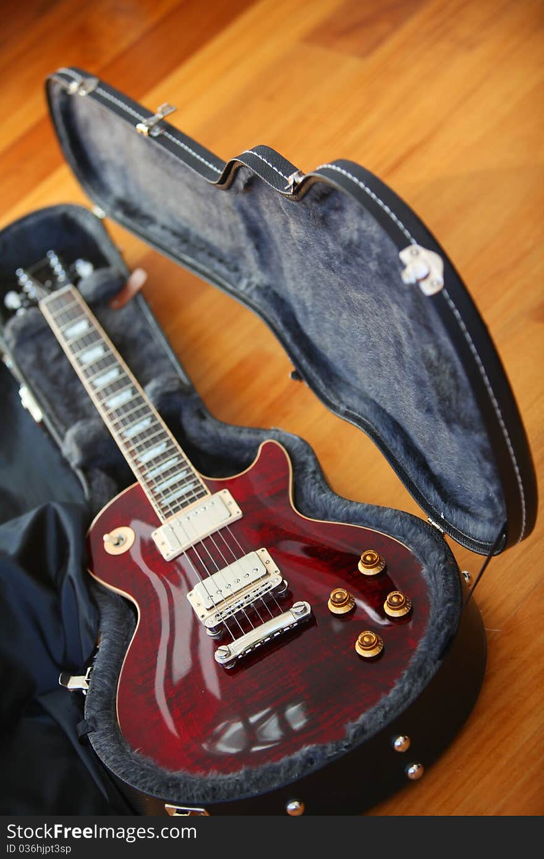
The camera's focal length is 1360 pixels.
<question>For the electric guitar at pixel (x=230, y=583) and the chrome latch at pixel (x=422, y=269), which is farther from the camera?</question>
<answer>electric guitar</answer>
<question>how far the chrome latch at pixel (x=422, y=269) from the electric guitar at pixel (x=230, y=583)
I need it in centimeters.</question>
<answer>41</answer>
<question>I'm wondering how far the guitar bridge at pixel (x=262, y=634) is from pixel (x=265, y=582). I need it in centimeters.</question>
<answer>6</answer>
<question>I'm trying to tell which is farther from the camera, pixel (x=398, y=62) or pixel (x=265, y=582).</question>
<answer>pixel (x=398, y=62)</answer>
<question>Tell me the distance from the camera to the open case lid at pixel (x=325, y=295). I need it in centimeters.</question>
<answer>147</answer>
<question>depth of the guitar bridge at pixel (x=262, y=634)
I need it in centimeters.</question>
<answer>136</answer>
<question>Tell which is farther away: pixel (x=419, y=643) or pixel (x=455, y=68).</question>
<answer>pixel (x=455, y=68)</answer>
